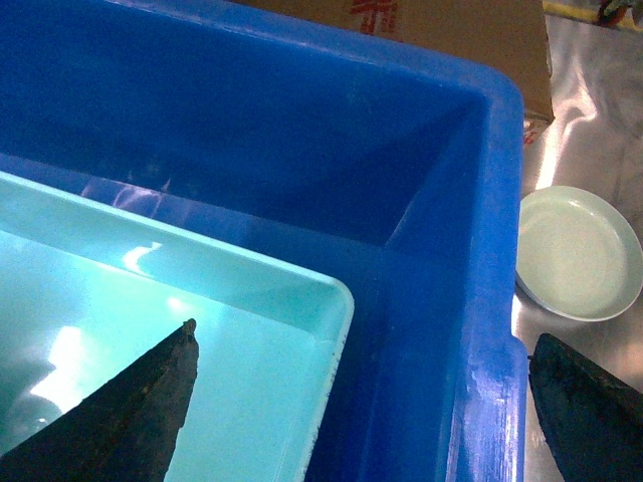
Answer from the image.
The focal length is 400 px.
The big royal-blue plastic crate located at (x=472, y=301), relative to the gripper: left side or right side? right
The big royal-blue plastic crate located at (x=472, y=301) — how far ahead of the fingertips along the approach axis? about 26 millimeters
